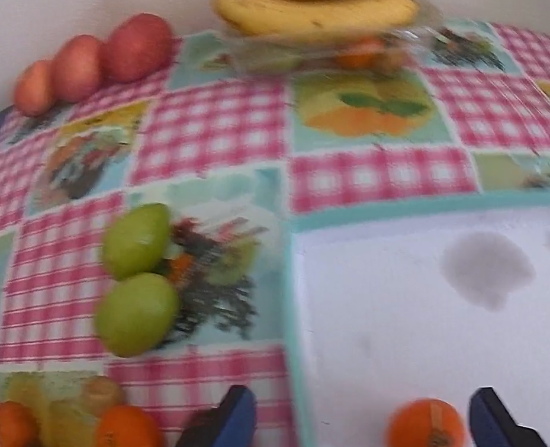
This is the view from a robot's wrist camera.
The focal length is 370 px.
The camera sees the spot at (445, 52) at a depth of 31.9 cm.
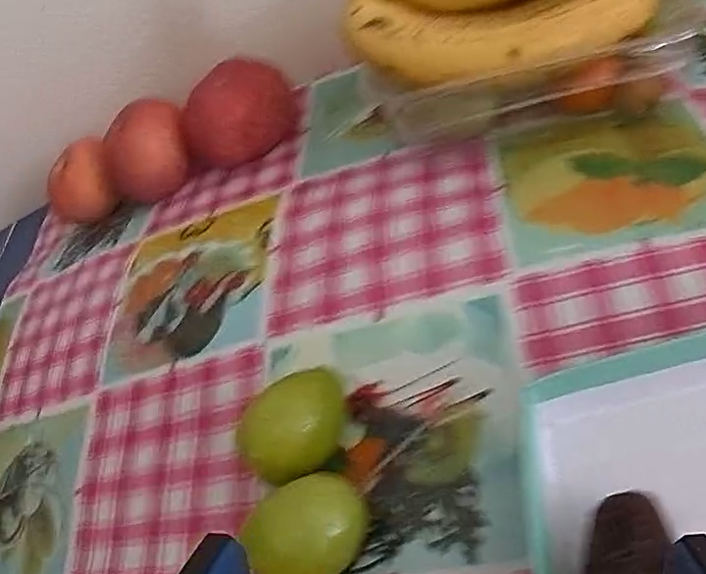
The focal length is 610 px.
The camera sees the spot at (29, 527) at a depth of 30.1 cm.
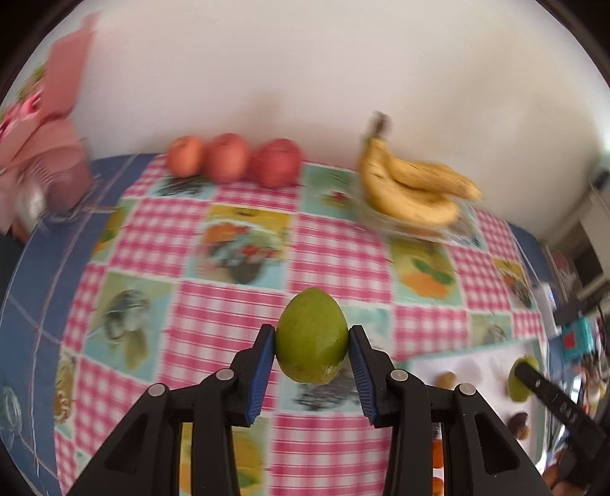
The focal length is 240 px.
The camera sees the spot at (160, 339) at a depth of 20.2 cm.
